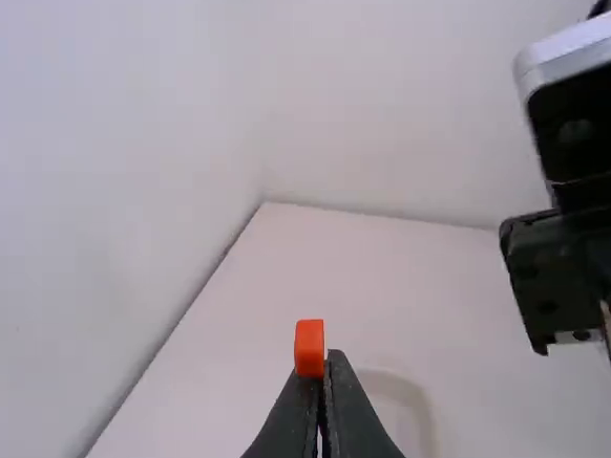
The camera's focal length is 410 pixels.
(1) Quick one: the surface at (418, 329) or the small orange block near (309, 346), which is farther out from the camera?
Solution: the surface at (418, 329)
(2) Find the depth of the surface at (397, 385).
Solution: 0.533 m
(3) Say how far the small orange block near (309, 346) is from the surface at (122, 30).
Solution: 0.514 m
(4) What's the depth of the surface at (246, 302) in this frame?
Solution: 0.713 m
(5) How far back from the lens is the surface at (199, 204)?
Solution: 0.720 m
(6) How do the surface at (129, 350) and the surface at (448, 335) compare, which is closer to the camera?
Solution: the surface at (129, 350)
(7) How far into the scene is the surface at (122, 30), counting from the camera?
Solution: 0.473 m
